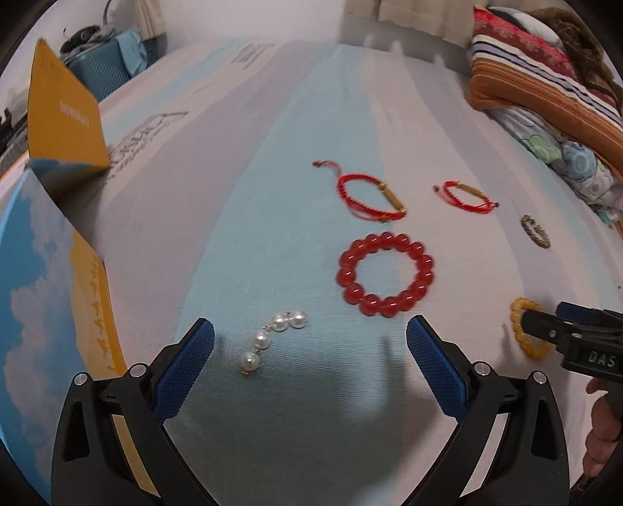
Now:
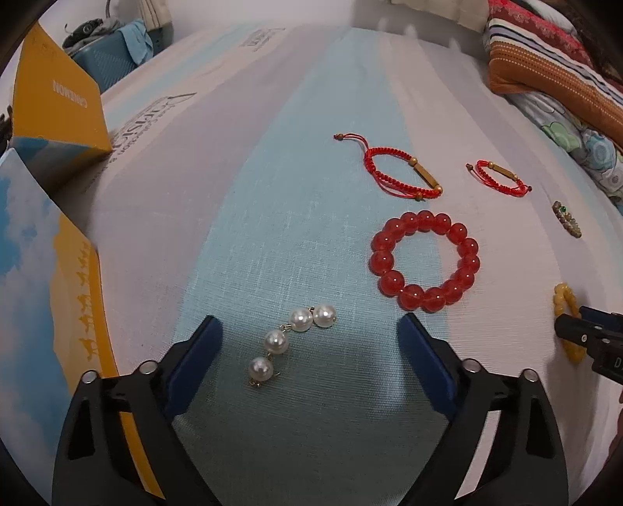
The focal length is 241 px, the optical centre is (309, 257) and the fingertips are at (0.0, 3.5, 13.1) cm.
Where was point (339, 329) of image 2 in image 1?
[311, 329]
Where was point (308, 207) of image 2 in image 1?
[287, 228]
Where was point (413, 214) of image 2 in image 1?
[375, 236]
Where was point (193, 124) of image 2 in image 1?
[187, 146]
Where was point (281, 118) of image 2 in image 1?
[266, 143]
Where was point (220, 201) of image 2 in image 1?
[212, 222]
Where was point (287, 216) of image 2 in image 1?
[269, 236]
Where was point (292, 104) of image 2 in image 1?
[277, 129]
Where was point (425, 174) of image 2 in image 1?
[392, 197]
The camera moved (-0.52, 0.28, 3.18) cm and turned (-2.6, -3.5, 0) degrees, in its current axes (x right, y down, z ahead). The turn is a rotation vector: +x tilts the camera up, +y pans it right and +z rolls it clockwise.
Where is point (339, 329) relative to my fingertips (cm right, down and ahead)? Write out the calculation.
Match in image 1: (311, 329)
Lens distortion: too large to triangulate
Depth by eye ≈ 11.7 cm
Right of the camera = (x - centre x) · depth / focal length = (339 - 309) · 11.7 / 241 = 1.5 cm
Down from the camera = (y - centre y) · depth / focal length = (329 - 257) · 11.7 / 241 = 3.5 cm
Offset = (right, down, depth) - fingertips = (1.5, 3.5, 11.7) - (0.0, 3.5, 13.1) = (1.5, 0.0, -1.4) cm
If I closed now, would that point be between the fingertips? yes
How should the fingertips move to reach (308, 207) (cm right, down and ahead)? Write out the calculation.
Match in image 1: (287, 228)
Lens distortion: too large to triangulate
Depth by eye ≈ 15.9 cm
Right of the camera = (x - centre x) · depth / focal length = (308 - 309) · 15.9 / 241 = -0.1 cm
Down from the camera = (y - centre y) · depth / focal length = (207 - 257) · 15.9 / 241 = -3.3 cm
Offset = (right, down, depth) - fingertips = (-0.1, -3.3, 15.9) - (0.0, 3.5, 13.1) = (-0.1, -6.8, 2.8) cm
If I closed now, would that point be between the fingertips? no
